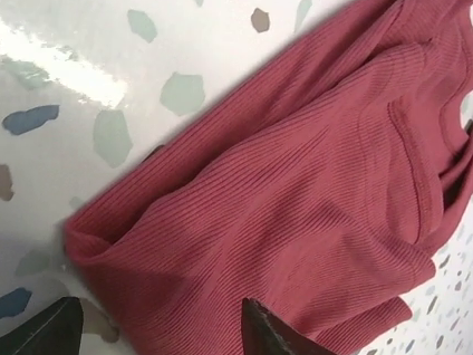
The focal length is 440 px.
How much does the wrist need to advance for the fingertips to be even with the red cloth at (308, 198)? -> 6.0 centimetres in the pointing direction.
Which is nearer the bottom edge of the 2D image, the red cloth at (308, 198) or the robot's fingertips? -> The robot's fingertips are nearer the bottom of the 2D image than the red cloth at (308, 198).
